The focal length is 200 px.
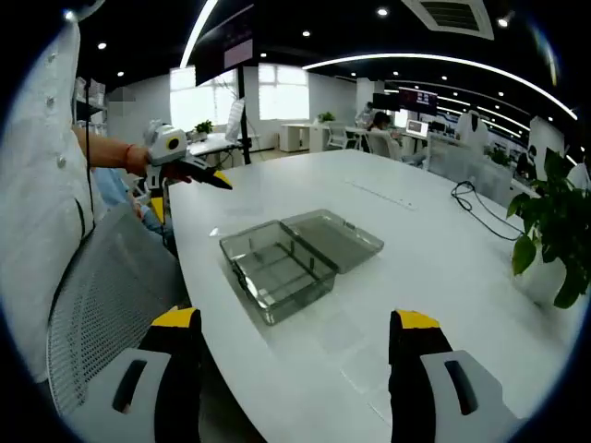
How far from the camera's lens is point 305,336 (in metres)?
0.210

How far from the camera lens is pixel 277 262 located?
0.324 metres

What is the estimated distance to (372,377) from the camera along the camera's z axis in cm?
15.5

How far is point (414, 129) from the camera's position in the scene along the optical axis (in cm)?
219.4

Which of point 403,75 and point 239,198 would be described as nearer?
point 239,198

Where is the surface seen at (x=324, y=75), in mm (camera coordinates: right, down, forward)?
(915, -4848, 4872)

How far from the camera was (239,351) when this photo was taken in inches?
7.44

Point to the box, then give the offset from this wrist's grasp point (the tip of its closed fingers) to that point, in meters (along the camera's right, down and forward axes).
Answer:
(285, 259), offset (-0.022, -0.003, 0.205)

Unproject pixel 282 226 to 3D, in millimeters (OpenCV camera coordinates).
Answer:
(-25, 2, 349)

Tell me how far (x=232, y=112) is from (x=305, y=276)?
1.050 m

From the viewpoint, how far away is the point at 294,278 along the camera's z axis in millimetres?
294

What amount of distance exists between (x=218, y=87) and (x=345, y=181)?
5.009 metres

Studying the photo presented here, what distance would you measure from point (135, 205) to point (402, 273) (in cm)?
140.6

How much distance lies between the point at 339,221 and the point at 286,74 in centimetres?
595.2

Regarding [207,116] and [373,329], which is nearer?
[373,329]

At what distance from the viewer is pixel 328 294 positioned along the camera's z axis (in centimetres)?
26.5

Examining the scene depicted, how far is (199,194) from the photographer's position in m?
0.609

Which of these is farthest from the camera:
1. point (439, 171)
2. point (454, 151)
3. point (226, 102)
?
point (226, 102)
